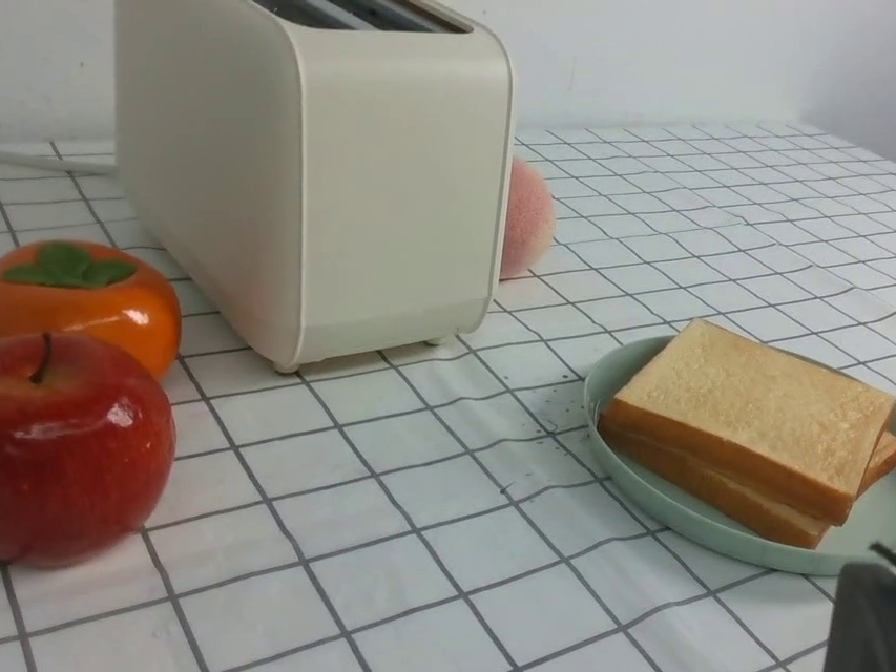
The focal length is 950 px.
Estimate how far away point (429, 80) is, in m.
0.417
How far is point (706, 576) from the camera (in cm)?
39.5
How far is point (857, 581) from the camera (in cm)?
10.8
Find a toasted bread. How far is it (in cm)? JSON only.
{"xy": [773, 418], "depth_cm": 44.6}
